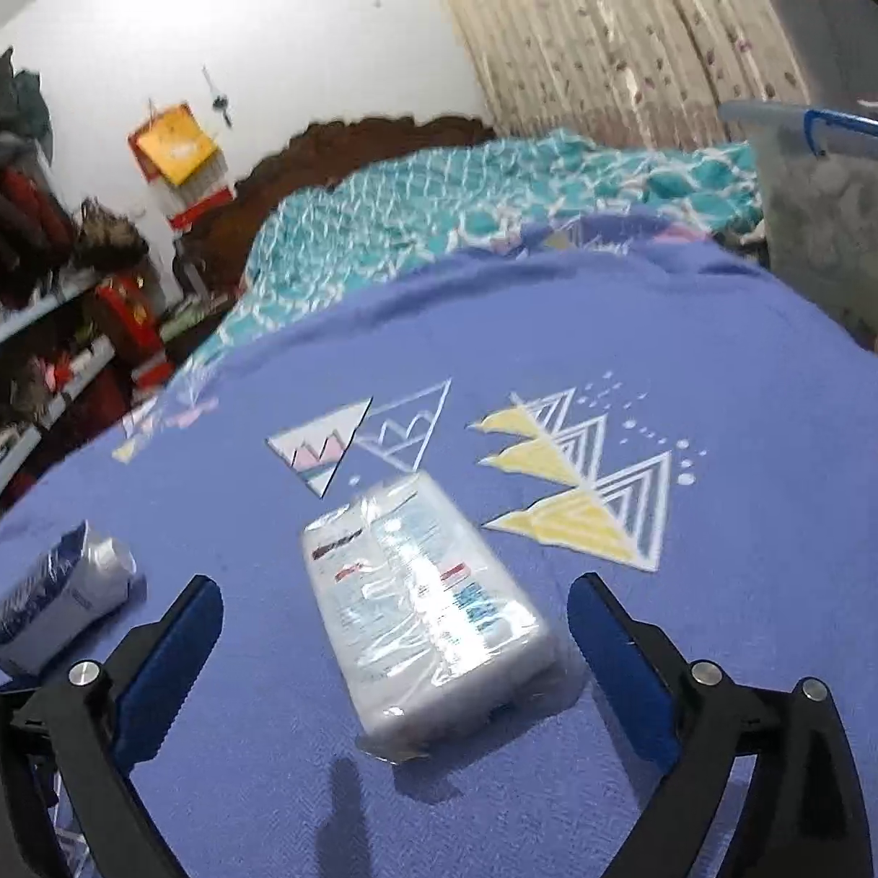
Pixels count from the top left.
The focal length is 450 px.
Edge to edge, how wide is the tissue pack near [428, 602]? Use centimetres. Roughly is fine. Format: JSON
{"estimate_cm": 6}
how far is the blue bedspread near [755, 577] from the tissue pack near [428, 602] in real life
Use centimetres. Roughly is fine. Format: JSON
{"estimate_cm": 12}
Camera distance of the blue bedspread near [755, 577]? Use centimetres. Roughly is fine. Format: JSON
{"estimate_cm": 12}
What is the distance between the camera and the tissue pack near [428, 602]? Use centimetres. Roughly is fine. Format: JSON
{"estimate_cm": 13}
